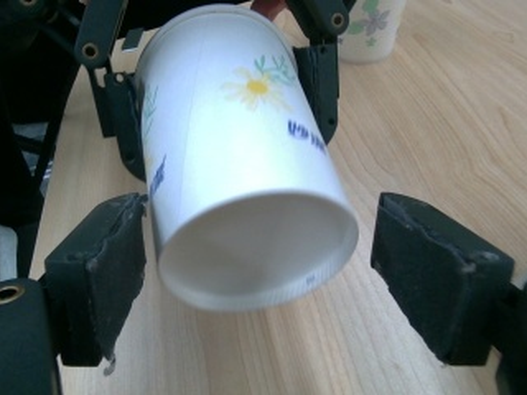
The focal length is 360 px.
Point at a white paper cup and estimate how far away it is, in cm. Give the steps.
Pixel: (256, 232)
Opposite edges: (147, 167), (323, 145)
Size in the image = √((323 - 147)² + (167 - 145)²) = 177 px
Actual size ≈ 5.1 cm
Depth = focal length × actual size / size in the image = 360 × 5.1 / 177 = 10.4 cm
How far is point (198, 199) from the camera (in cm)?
8.9
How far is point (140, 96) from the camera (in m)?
0.13
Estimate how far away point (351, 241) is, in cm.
8.8
